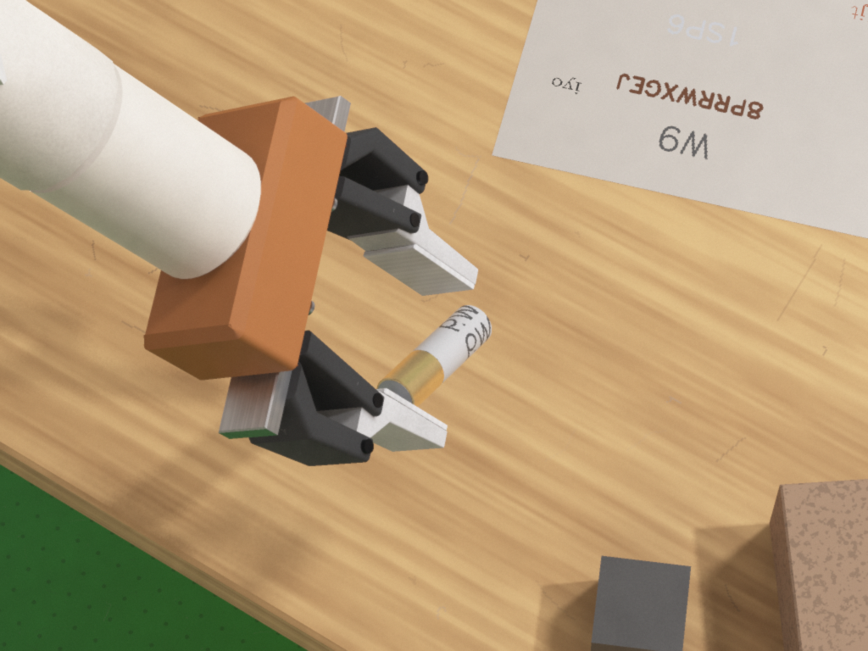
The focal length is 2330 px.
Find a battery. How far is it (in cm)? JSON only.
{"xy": [438, 355], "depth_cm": 74.9}
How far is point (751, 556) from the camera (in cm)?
83.0
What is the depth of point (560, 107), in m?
0.907
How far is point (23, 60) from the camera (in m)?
0.600
